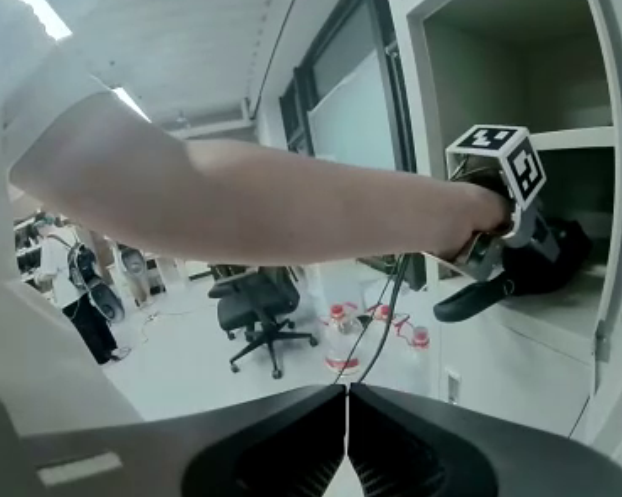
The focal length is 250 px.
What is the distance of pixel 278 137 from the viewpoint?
3.665m

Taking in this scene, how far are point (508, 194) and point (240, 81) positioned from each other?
13.378 ft

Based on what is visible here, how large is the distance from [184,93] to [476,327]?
4186 mm

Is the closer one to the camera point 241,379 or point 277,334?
point 241,379

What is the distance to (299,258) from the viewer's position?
205 millimetres

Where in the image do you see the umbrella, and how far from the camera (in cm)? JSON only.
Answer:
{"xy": [562, 258], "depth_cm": 25.1}

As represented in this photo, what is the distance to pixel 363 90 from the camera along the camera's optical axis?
5.643ft

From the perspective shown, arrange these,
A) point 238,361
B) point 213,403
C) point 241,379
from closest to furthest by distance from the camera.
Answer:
1. point 213,403
2. point 241,379
3. point 238,361

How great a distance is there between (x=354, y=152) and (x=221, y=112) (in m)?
3.074

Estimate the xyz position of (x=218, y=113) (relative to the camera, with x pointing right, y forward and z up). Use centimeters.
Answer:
(-158.2, 398.0, 223.2)

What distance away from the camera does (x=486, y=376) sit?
309mm

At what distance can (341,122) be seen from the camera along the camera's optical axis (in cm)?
215.2

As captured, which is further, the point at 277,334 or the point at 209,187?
the point at 277,334

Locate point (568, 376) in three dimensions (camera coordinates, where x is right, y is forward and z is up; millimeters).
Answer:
(284, 178, -144)

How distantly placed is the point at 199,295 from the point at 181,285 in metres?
0.894

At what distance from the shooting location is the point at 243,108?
160.35 inches

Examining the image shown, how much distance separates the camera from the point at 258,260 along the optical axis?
0.202m

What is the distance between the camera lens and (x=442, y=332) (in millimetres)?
399
